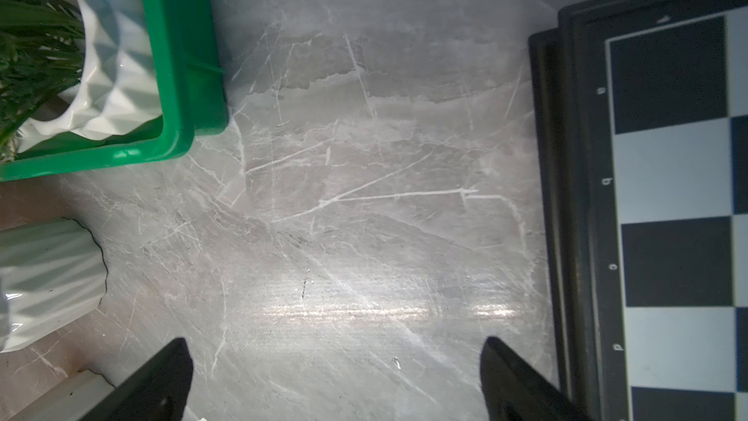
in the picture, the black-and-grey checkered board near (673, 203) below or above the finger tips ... above
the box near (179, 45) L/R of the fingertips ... left
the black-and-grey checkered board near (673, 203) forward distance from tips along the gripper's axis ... 1.7 inches
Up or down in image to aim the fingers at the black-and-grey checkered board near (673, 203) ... up
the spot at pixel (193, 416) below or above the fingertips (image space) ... below
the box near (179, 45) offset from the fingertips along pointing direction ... 4.2 inches
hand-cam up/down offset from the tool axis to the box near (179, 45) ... up 3.2 inches
